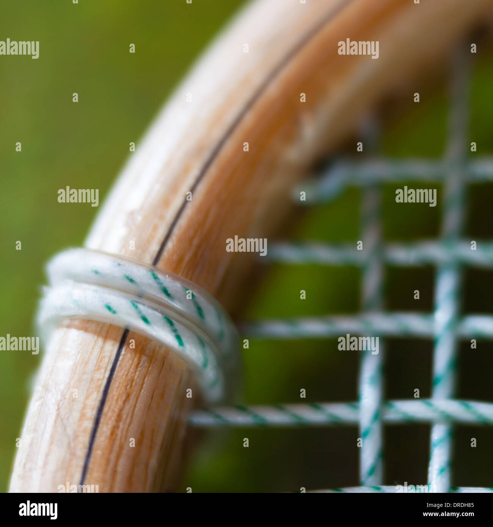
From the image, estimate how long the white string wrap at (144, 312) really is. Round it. 2 centimeters
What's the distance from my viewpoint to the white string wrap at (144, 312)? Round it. 7 centimeters
